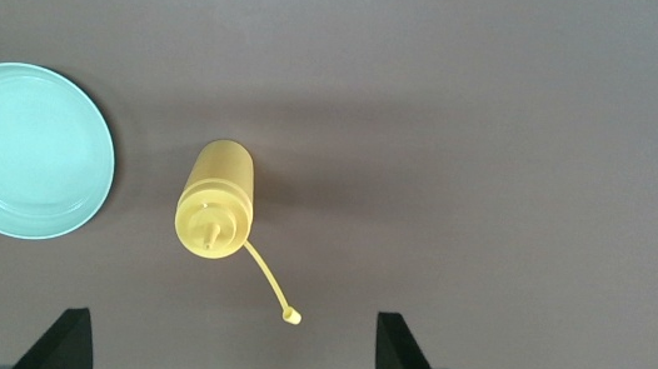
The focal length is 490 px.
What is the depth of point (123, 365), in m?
0.620
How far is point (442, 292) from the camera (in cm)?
59.1
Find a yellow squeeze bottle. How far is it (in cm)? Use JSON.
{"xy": [215, 203], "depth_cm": 39.1}
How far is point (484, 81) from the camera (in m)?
0.527
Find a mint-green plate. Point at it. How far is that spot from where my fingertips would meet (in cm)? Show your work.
Where the fingertips would meet: pixel (238, 322), depth ~ 16.4 cm
Mint-green plate: pixel (21, 143), depth ~ 53.9 cm
Ahead = object depth - fingertip depth = 53.9 - 16.4 = 37.5 cm
Right of the fingertips ~ -26.8 cm
Down from the fingertips ~ -6.3 cm
Distance = sqrt(ahead**2 + right**2 + down**2) = sqrt(37.5**2 + (-26.8)**2 + (-6.3)**2) = 46.5 cm
